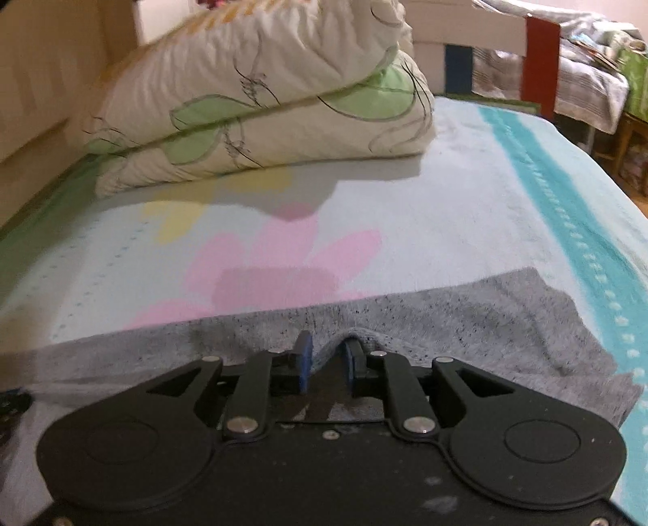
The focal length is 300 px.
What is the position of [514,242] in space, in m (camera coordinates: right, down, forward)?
(0.172, -0.028, 0.242)

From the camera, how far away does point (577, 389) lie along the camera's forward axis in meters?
0.128

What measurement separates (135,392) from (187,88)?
1.238 feet

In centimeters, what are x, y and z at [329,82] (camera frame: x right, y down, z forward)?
(0.0, -20.9, 28.6)

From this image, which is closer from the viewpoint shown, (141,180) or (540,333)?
(540,333)

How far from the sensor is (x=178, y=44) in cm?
28.1

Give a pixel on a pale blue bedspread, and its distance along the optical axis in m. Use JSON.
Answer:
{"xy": [425, 227], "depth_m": 0.273}

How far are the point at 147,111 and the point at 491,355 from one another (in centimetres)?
47.3

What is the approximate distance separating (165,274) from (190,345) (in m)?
0.106

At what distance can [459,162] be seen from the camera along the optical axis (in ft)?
1.202

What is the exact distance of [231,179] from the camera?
39.1 cm

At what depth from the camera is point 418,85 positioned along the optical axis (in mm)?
295

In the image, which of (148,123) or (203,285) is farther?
(148,123)

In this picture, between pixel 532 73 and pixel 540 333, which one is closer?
pixel 540 333

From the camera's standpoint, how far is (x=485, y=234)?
0.838 ft

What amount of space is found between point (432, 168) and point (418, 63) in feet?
1.400

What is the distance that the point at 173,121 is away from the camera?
0.331 metres

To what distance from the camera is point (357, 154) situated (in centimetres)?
36.1
